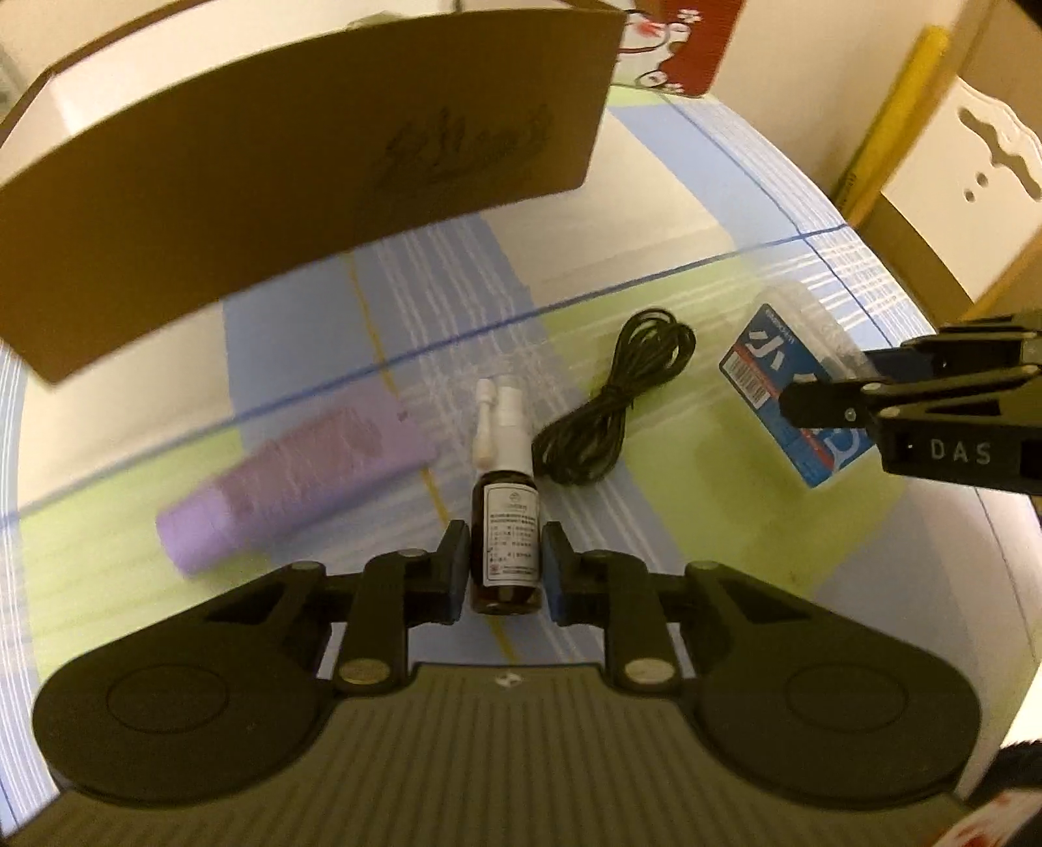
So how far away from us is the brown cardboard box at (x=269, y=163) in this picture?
About 0.163 metres

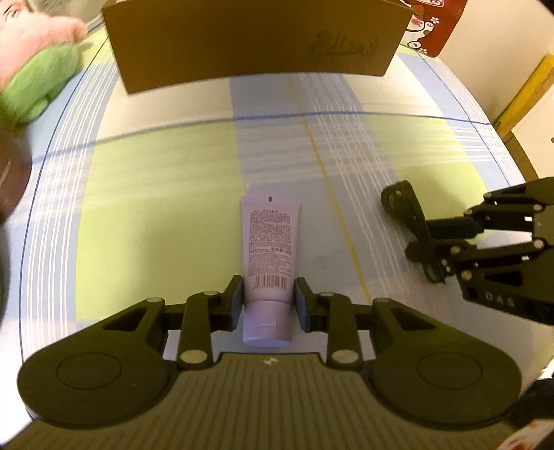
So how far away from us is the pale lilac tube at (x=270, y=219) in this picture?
About 0.175 metres

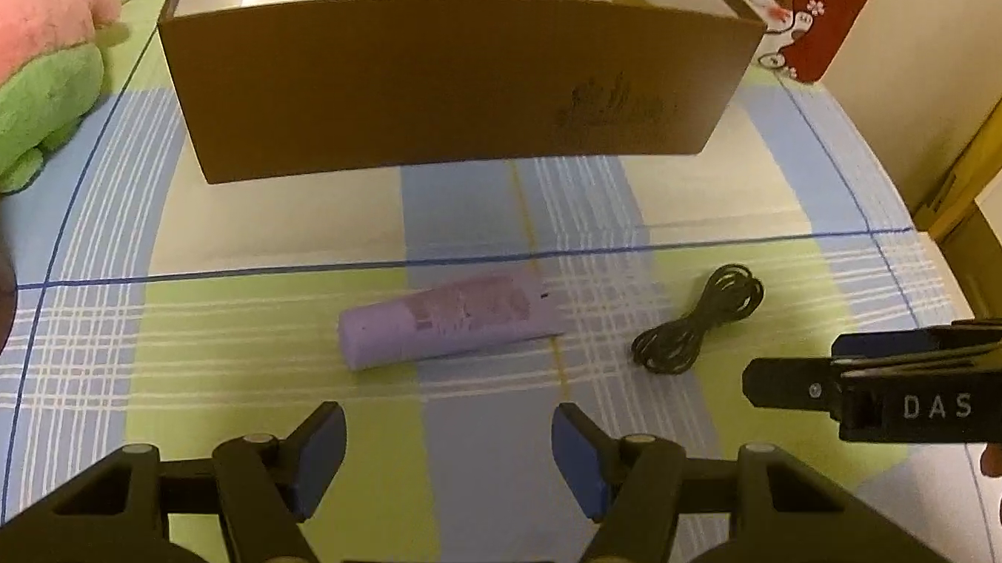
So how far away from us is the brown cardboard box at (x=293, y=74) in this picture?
About 0.257 metres

